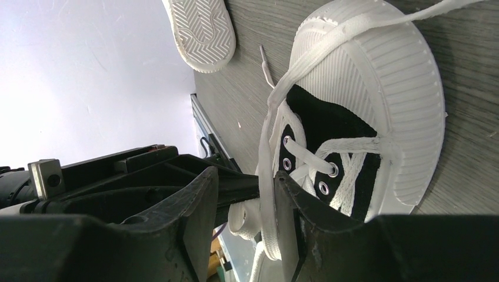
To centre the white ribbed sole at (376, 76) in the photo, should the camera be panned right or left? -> right
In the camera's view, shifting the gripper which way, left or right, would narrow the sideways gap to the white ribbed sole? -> right
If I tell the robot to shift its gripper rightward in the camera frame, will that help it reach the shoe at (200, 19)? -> no
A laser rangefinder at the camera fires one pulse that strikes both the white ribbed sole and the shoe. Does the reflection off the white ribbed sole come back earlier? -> yes
